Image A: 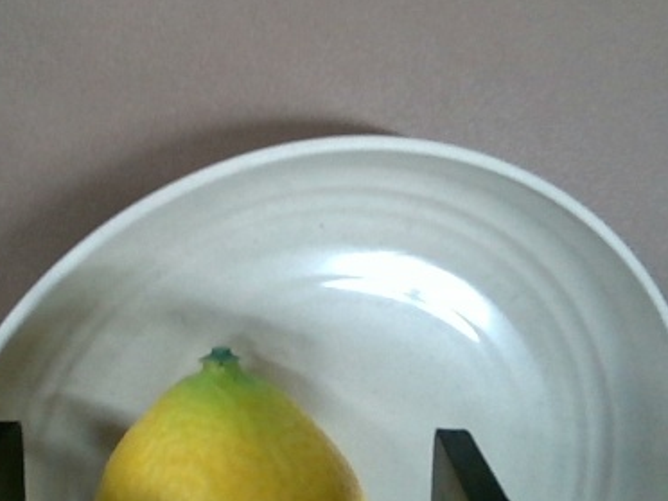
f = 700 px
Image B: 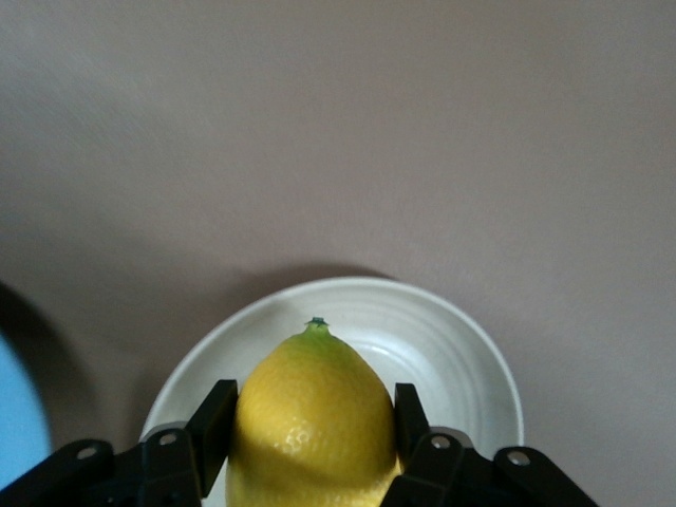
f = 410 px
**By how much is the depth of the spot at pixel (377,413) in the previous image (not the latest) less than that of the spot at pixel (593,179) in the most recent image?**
49 mm

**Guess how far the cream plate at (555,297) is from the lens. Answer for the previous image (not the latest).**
188 mm

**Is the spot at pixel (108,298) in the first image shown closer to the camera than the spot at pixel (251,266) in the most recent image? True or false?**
true

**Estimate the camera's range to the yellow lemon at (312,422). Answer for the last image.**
124 mm

